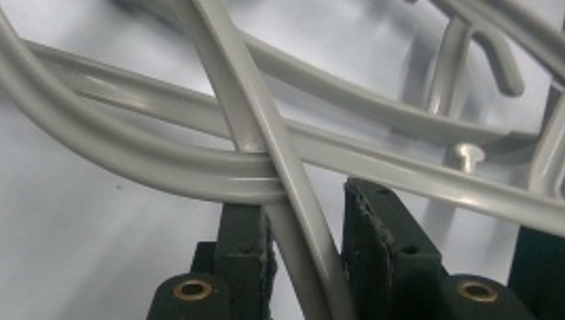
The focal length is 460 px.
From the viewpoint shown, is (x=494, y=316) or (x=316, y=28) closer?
(x=494, y=316)

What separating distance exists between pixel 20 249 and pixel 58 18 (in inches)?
3.23

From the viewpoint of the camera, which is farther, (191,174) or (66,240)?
(66,240)

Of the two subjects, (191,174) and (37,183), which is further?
(37,183)

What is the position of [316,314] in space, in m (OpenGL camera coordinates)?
(0.007, -0.030, -0.087)

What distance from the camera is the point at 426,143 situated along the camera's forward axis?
17.7 cm

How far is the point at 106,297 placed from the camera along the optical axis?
12.5 cm

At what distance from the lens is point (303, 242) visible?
8.8cm

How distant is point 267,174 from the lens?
0.293ft

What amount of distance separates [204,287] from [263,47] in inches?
4.40

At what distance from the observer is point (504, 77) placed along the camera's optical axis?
18.5 cm

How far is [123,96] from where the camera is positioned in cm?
10.8

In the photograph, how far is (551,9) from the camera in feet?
0.803

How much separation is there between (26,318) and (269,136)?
85 millimetres

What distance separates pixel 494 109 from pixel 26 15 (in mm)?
184

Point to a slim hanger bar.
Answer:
(299, 253)

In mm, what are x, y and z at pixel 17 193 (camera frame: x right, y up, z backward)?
(-77, -10, -130)

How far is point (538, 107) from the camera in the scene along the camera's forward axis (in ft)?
0.681
